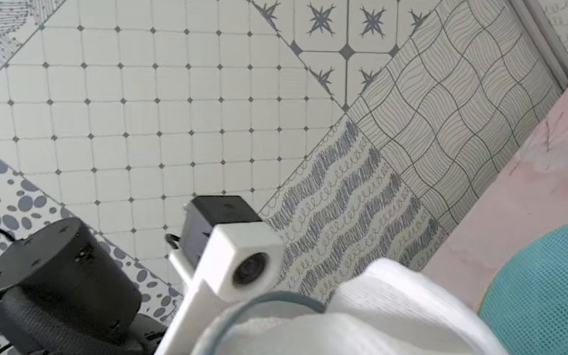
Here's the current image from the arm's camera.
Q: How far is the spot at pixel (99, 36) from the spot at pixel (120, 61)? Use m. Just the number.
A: 0.034
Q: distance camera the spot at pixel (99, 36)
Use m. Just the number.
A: 0.672
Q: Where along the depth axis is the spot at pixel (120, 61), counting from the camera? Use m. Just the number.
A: 0.682
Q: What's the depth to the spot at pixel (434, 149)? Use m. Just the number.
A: 0.806
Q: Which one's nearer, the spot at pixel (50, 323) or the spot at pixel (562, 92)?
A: spot at pixel (50, 323)
